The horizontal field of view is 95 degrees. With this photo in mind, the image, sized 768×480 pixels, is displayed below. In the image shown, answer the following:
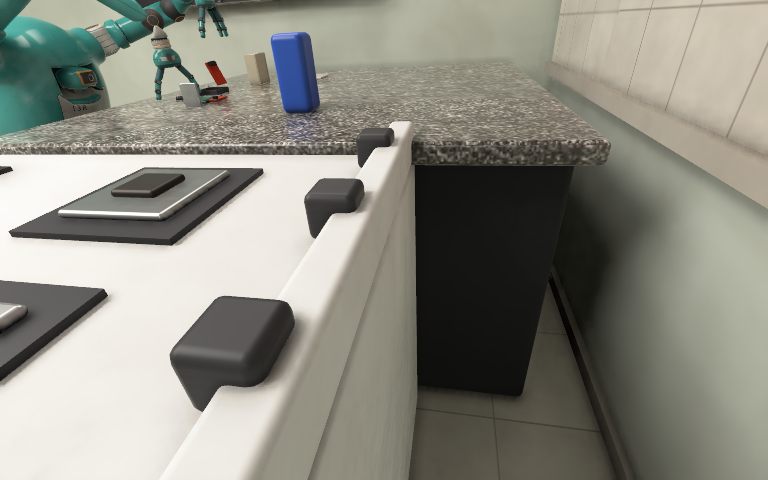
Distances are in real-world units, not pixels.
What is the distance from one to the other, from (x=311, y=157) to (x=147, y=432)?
1.925 ft

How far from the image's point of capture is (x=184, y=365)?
20.5 centimetres

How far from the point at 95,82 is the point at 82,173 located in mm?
914

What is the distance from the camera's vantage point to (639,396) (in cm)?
92.9

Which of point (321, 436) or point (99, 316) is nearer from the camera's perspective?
point (321, 436)

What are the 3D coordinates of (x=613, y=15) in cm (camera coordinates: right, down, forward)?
(71.3, -69.8, 110.4)

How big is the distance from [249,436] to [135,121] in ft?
3.91

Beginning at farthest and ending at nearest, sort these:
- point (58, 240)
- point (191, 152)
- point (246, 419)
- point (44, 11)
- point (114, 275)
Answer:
point (44, 11) → point (191, 152) → point (58, 240) → point (114, 275) → point (246, 419)

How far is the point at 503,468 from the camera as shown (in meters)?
1.02

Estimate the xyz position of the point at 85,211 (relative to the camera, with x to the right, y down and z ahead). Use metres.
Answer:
(-0.433, -0.041, 0.515)

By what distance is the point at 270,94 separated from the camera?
1.36m

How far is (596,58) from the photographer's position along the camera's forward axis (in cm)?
122.4

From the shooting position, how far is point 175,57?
130.6cm

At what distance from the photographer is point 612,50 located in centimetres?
110.1

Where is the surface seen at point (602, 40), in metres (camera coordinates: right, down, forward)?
(0.725, -0.662, 1.180)

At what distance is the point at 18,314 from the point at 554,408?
131.6cm

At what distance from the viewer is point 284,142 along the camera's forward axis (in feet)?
2.51

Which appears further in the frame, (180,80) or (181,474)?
(180,80)

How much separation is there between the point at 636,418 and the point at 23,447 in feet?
3.92

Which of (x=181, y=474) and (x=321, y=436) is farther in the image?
(x=321, y=436)

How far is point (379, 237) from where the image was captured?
427 mm

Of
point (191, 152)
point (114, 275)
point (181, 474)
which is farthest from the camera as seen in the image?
point (191, 152)

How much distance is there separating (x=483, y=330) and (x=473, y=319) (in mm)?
52
